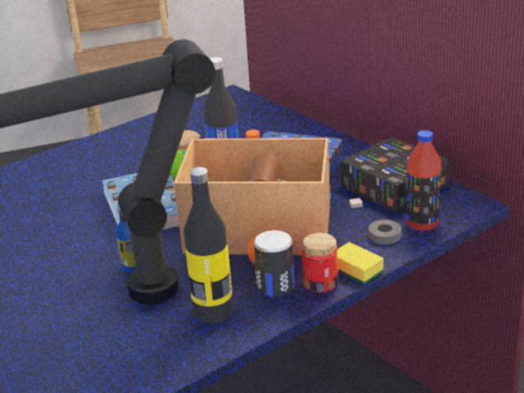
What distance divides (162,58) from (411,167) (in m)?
0.592

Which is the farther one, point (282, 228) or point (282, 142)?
point (282, 142)

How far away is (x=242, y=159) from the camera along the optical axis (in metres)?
1.992

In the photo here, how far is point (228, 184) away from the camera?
1802 millimetres

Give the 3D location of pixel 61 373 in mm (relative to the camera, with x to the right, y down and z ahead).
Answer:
(-351, 311, 1582)

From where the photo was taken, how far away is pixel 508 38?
191.3 cm

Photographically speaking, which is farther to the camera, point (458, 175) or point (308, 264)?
point (458, 175)

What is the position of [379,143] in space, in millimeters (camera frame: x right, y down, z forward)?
(278, -125, 2136)

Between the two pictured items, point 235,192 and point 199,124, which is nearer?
point 235,192

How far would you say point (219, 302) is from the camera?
65.48 inches

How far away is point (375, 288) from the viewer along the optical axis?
5.841 ft

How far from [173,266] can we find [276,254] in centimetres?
26.9

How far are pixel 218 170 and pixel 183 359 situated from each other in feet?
1.784

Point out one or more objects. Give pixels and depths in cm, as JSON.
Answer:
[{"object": "cup", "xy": [265, 168], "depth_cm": 188.8}, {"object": "sponge", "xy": [359, 263], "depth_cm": 176.5}]

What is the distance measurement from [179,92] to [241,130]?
0.828 meters

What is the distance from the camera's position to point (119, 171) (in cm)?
224.2

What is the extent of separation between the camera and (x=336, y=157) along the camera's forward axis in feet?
7.129

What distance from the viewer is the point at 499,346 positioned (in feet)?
7.467
